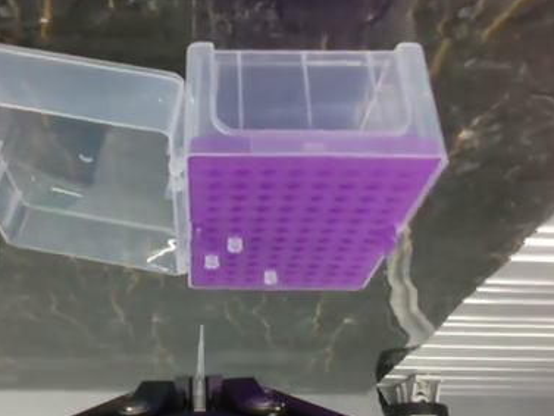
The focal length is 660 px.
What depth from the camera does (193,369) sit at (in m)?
0.646

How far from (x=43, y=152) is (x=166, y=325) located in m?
0.266

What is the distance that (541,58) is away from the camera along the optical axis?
0.244 metres

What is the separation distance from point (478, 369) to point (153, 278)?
0.390m

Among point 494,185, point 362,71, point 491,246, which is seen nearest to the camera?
point 362,71

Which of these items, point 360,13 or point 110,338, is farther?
point 110,338

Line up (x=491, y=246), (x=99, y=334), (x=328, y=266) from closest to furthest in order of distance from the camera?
(x=328, y=266) < (x=491, y=246) < (x=99, y=334)

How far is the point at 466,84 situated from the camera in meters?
0.254

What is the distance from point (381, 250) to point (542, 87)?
0.085 m

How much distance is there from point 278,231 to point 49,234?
127mm

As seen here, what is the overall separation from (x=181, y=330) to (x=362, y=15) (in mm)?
361

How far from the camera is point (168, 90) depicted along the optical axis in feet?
0.699

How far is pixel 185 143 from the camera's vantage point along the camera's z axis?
0.674 ft

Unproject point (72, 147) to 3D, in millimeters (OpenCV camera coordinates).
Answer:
(-87, -26, 276)

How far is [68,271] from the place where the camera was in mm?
406

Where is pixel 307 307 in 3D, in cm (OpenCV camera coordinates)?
(2.2, 7.2, 48.6)

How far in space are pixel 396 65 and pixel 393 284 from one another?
24.1cm

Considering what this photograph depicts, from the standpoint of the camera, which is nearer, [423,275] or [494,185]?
[494,185]

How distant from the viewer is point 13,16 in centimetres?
20.8

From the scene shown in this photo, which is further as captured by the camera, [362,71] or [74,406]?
[74,406]

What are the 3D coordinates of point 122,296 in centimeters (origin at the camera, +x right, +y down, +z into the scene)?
(-10.6, 6.1, 44.9)

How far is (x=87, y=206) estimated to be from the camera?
0.319 meters

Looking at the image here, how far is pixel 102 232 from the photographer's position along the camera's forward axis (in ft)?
1.050
